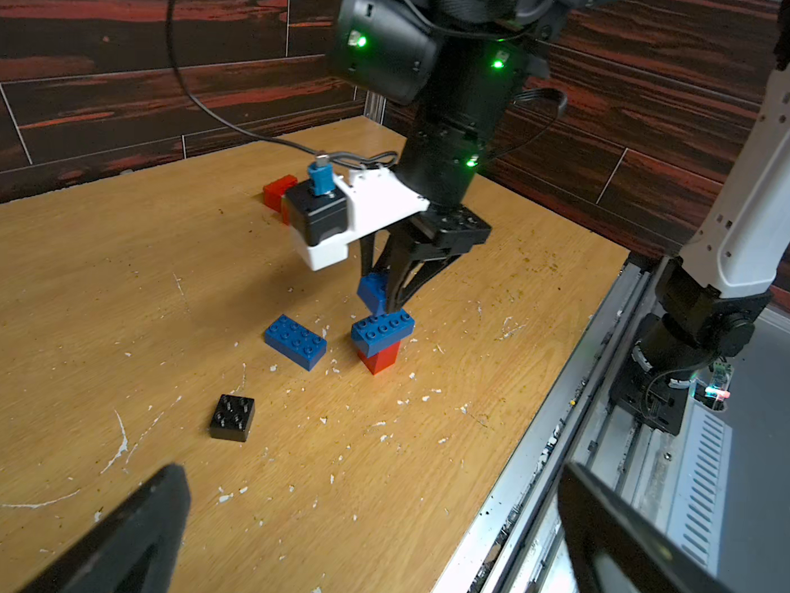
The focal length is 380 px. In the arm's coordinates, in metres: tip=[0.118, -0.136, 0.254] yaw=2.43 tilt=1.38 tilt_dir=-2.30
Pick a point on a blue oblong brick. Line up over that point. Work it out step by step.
Blue oblong brick: pixel (381, 328)
Where the gripper would land: below the image
Offset right in the image ≈ 0.044 m
Offset up in the image ≈ 0.226 m
Image right, in the arm's axes = (cos(yaw), sin(yaw)) = (cos(2.43), sin(2.43)) = (-0.757, 0.653)
Image up, in the arm's axes = (-sin(yaw), cos(yaw)) = (-0.653, -0.757)
Move = offset right × image right + offset up × image up = 0.044 × (-0.757, 0.653) + 0.226 × (-0.653, -0.757) = (-0.181, -0.142) m
Goal = tip + move = (0.118, -0.136) + (-0.181, -0.142) = (-0.063, -0.278) m
Length of the move = √((-0.181)² + (-0.142)²) = 0.230 m
Lined up to begin with (within 0.02 m)? 0.230 ≥ 0.02, so no
